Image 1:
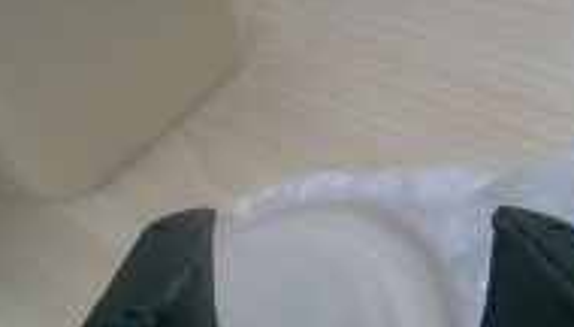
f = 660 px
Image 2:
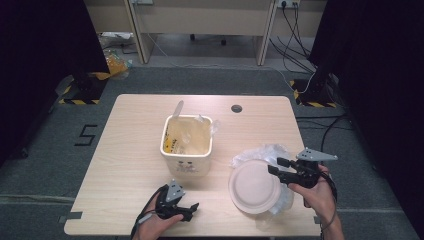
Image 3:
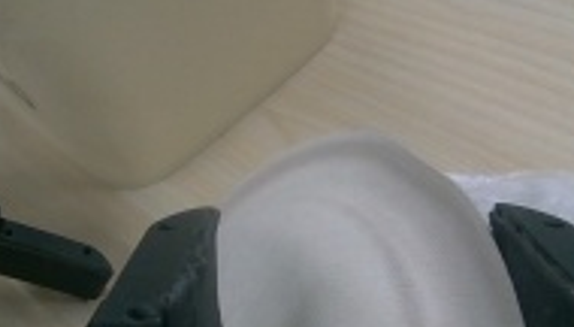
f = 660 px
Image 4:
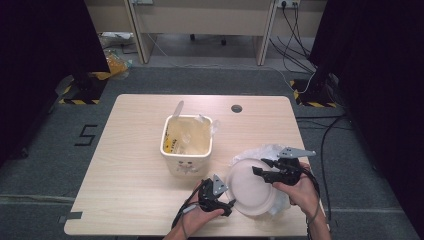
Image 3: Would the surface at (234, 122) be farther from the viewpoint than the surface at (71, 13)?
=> yep
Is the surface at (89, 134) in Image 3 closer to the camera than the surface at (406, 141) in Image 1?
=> yep
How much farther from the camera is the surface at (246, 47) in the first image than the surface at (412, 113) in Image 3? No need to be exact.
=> 95 millimeters
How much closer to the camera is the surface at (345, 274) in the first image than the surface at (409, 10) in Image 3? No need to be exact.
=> 66 millimeters
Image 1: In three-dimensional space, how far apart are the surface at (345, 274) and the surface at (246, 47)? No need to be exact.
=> approximately 164 millimeters
